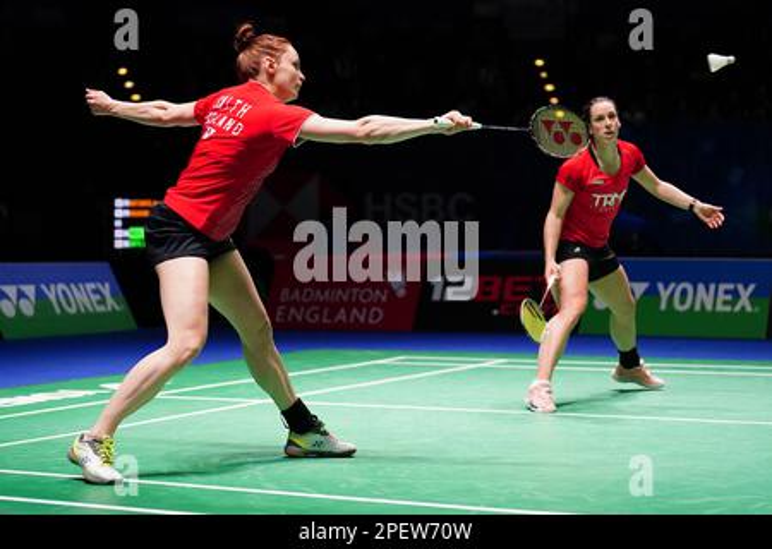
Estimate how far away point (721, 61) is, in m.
8.906
